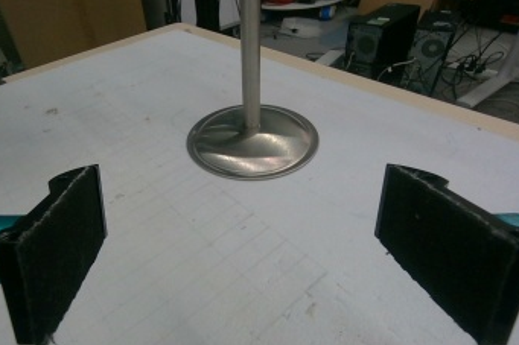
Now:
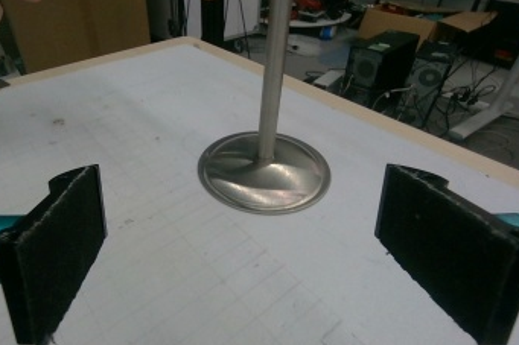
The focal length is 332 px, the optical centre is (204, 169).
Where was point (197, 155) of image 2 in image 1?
[186, 131]
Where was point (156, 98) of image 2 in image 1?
[146, 82]
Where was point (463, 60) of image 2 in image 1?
[466, 27]
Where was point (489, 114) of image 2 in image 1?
[498, 81]
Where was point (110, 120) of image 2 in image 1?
[101, 106]
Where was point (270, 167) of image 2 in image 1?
[257, 136]
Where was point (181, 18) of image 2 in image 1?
[175, 9]
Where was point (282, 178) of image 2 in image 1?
[269, 145]
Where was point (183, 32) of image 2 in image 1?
[177, 21]
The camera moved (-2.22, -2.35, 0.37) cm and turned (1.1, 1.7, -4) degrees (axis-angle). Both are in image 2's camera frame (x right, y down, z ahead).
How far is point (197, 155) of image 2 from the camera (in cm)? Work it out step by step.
Match in image 1: (186, 131)
Lens distortion: small
Corrected for the turn = (186, 131) rotated by (-1.1, -1.7, 4) degrees = (179, 136)
Shift in y = 136 - 155 = -19 px
Pixels from centre = 136 - 169 = -33 px
Depth = (focal length * move down - pixels from centre * move ahead) / shift = (332 * (-2.35) - (-33) * 0.37) / (-19) = (-780.2 - (-12.21)) / (-19) = -767.99 / (-19) = 40.4 cm
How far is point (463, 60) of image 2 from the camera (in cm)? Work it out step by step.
Match in image 1: (466, 27)
Lens distortion: small
Corrected for the turn = (466, 27) rotated by (-1.1, -1.7, 4) degrees = (457, 55)
Shift in x = 457 - 463 = -6 px, too small to triangulate
Depth: about 223.1 cm
